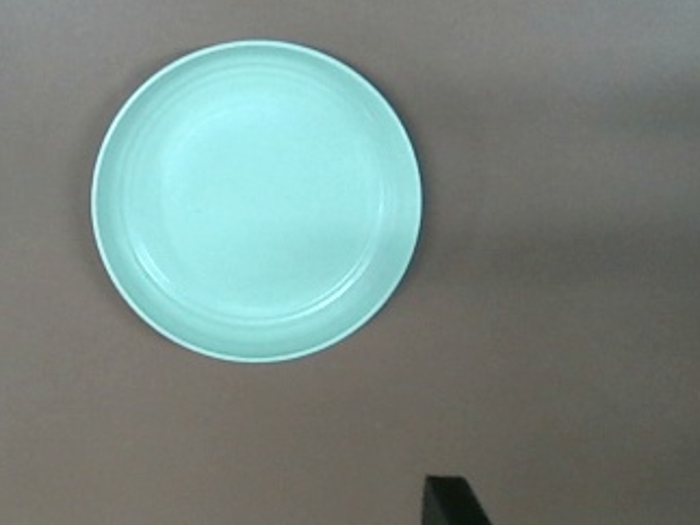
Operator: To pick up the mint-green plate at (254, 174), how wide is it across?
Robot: ~0.200 m.
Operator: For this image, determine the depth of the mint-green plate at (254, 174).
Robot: ~0.525 m.
